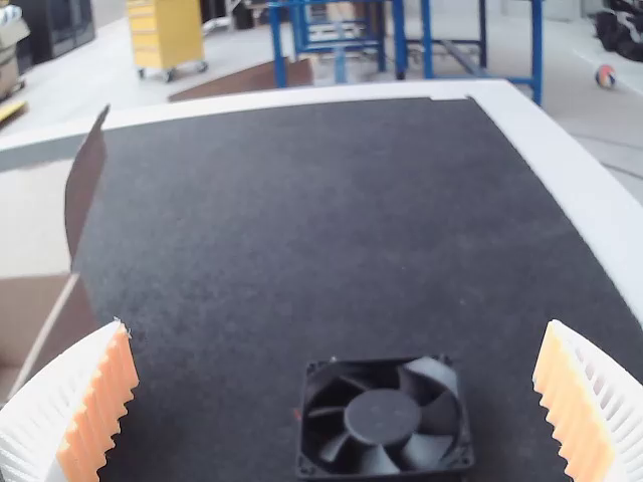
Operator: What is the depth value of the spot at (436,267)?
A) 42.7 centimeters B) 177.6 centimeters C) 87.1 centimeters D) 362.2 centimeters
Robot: A)
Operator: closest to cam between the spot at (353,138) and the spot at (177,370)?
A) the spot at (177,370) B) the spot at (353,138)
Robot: A)
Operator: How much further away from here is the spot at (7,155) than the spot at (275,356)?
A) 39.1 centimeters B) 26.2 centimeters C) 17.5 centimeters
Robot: A)
